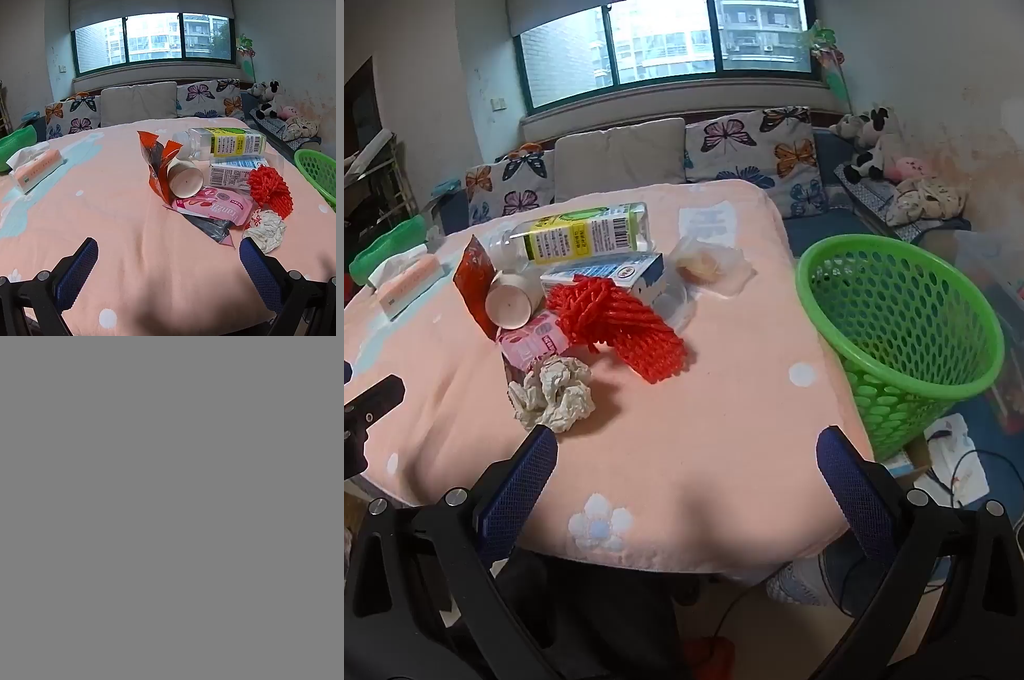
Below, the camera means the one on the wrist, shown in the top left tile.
[request] How wide should I open the fingers to get around the paper cup at 184,178? (in m) Leave out the unit.
[reply] 0.053
[request] Which is nearer in depth, the orange wrapper at 156,163 or the crumpled paper ball at 265,227?
[reply] crumpled paper ball
[request] Depth reading at the blue-white carton at 235,171? (in m) Leave out the unit.
[reply] 0.261
[request] Estimate the camera's range to the pink snack packet at 215,207. (in m) Leave out the unit.
[reply] 0.234
